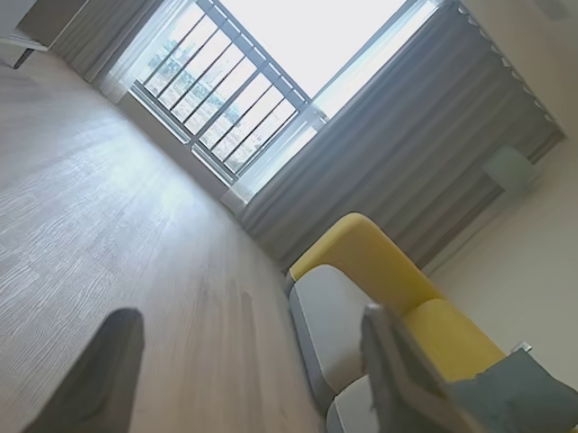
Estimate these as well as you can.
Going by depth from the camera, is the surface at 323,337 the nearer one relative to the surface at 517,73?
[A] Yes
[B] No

[A] Yes

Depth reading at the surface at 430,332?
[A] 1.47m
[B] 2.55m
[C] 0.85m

[B] 2.55m

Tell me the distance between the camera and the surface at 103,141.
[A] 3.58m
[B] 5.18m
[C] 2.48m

[C] 2.48m

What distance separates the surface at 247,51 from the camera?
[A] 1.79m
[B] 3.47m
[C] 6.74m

[B] 3.47m

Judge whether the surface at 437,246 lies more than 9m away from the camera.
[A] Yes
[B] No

[B] No

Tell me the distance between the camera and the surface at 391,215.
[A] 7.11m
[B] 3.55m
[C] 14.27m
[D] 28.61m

[B] 3.55m

